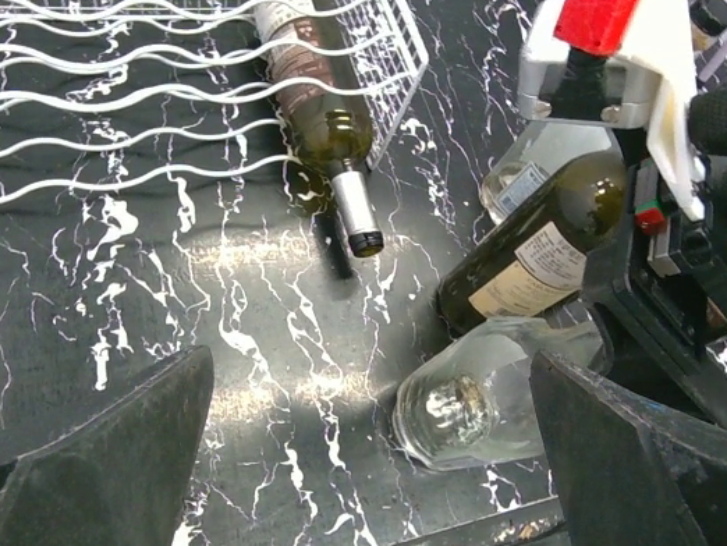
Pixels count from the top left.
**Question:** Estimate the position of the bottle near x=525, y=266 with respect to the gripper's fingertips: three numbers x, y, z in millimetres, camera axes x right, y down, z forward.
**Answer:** (105, -38, 232)

